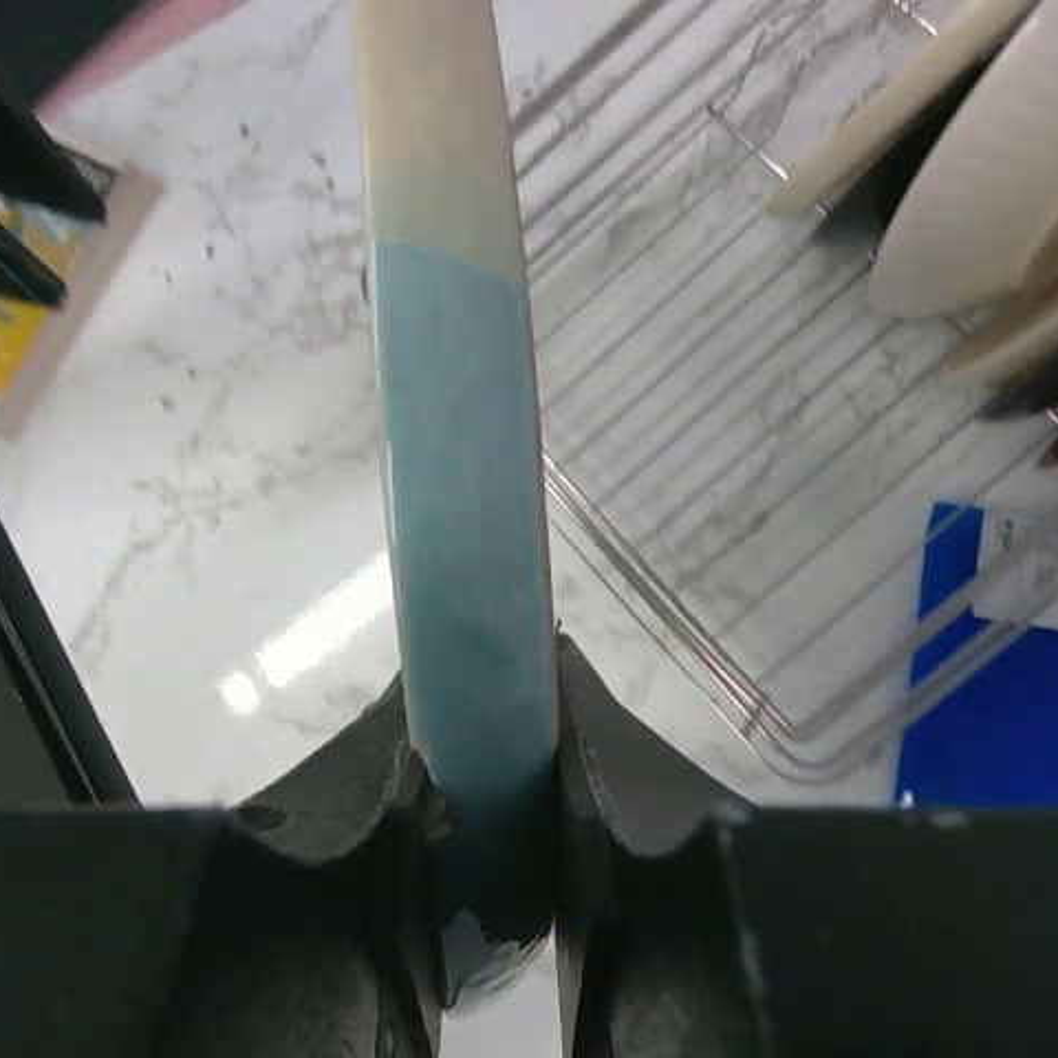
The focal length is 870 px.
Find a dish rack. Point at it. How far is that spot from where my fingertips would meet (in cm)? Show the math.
Where the fingertips would meet: at (500, 651), depth ≈ 14.9 cm
Dish rack: at (759, 439), depth ≈ 46.1 cm
Ahead = object depth − fingertip depth = 46.1 − 14.9 = 31.2 cm
Right of the fingertips ≈ 13.4 cm
Down from the fingertips ≈ -7.0 cm
Straight-line distance = √(ahead² + right² + down²) = √(31.2² + 13.4² + (-7.0)²) = 34.7 cm
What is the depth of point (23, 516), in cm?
56.0
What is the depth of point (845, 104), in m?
0.481
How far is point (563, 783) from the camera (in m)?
0.088
